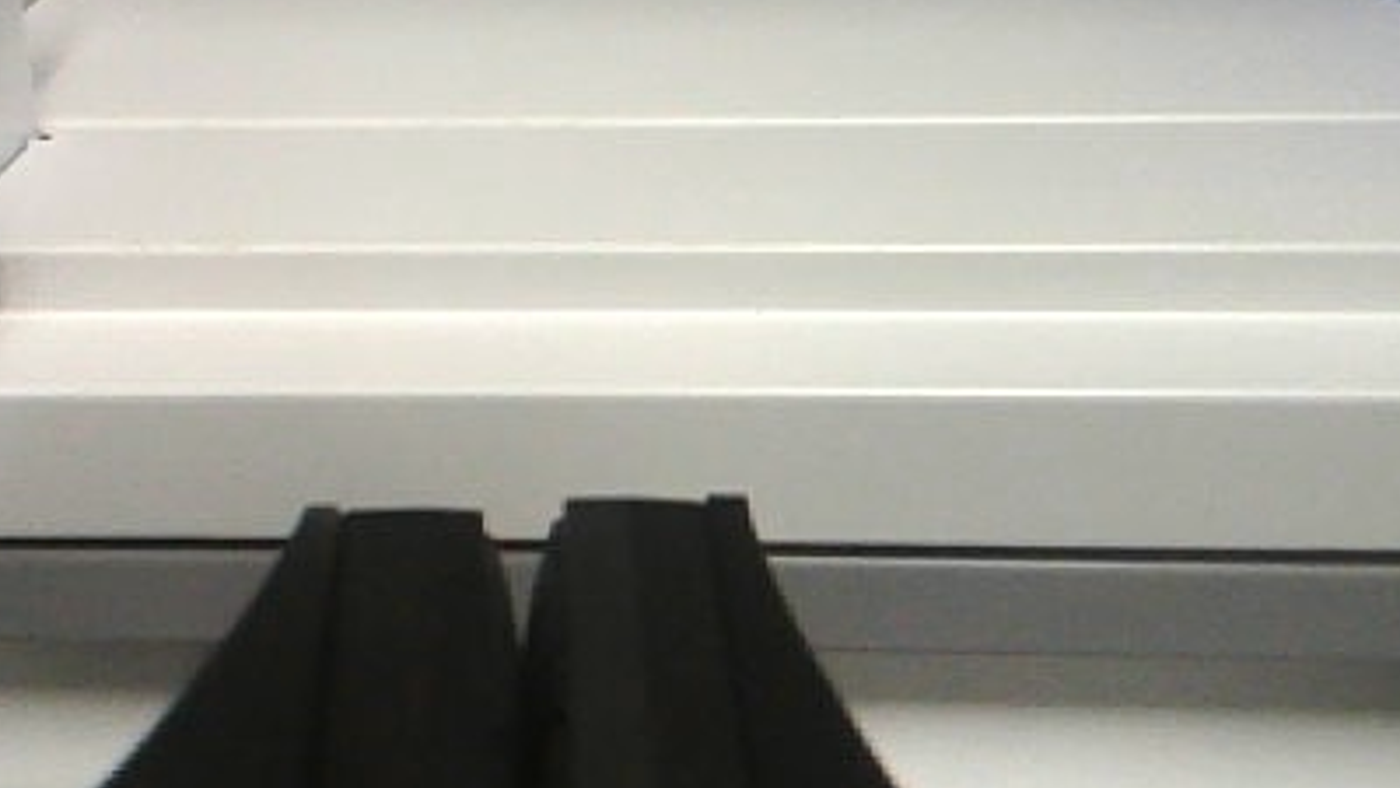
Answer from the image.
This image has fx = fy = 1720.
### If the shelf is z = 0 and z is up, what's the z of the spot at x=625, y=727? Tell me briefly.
It's 4.9 centimeters up.

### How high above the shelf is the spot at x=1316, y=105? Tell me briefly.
It's 0.0 centimeters up.

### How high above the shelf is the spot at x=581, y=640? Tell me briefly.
Its height is 4.9 centimeters.

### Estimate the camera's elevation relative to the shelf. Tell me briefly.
The camera is at 11.2 centimeters.

